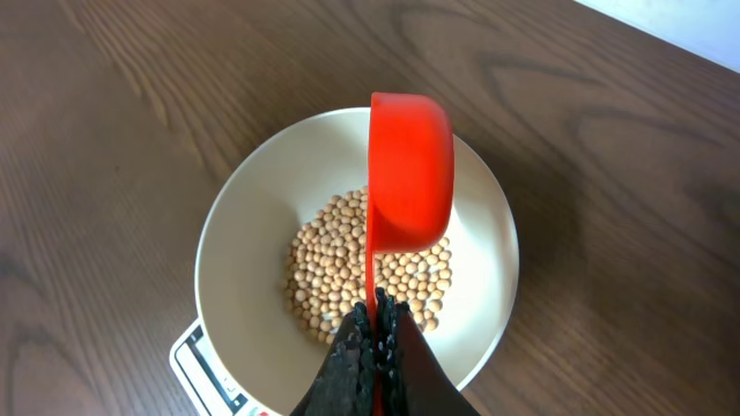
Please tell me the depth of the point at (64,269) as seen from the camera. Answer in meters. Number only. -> 0.345
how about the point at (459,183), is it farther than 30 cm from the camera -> No.
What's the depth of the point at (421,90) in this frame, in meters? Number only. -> 0.340
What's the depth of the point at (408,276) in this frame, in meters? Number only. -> 0.239
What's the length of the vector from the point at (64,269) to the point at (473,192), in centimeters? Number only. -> 37.4
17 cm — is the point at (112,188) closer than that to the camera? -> No.
